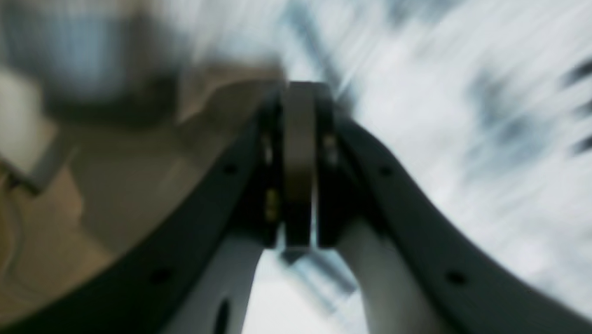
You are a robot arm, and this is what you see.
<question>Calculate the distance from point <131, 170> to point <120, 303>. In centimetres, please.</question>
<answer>They're about 8.6 centimetres apart.</answer>
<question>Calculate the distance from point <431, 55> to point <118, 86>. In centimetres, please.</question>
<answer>They're about 10.6 centimetres apart.</answer>
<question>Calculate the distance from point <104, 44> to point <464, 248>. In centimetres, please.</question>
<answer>They're about 11.9 centimetres apart.</answer>
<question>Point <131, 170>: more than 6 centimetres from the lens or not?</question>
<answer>Yes.</answer>
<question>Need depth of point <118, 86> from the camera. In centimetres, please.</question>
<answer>It's 12.2 centimetres away.</answer>
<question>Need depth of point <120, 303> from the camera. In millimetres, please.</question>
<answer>Maybe 54 millimetres.</answer>
